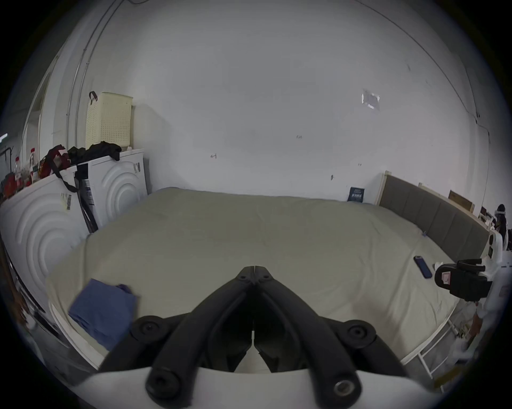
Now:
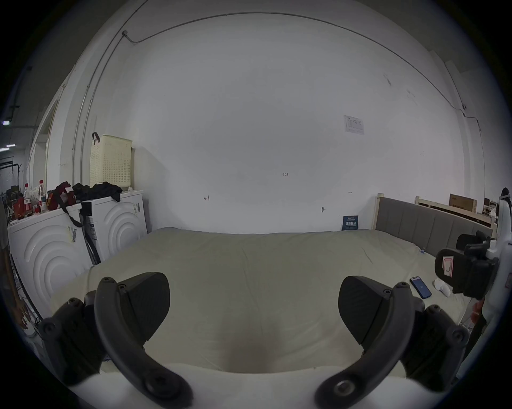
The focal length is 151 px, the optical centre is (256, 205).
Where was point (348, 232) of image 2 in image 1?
[354, 203]
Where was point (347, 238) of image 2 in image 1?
[354, 209]
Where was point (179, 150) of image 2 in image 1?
[186, 106]
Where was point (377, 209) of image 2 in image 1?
[383, 186]
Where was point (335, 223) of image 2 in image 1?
[342, 193]
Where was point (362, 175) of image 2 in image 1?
[373, 150]
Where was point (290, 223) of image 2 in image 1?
[299, 187]
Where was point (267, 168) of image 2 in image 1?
[280, 129]
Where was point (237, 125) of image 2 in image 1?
[251, 82]
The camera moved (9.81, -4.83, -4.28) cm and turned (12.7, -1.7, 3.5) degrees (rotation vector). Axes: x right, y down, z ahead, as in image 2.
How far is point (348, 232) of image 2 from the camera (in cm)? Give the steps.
In image 1: (354, 203)
Lens distortion: too large to triangulate
Estimated depth ≈ 112.0 cm
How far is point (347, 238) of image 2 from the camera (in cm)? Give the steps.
In image 1: (354, 209)
Lens distortion: too large to triangulate
Estimated depth ≈ 99.2 cm
